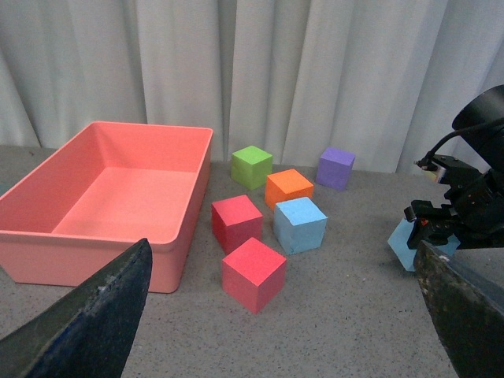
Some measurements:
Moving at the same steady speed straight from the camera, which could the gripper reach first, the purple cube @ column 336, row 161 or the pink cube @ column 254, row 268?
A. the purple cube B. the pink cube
B

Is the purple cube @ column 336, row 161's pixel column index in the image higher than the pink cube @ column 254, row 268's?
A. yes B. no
A

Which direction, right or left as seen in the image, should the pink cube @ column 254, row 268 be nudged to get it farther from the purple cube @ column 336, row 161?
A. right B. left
B

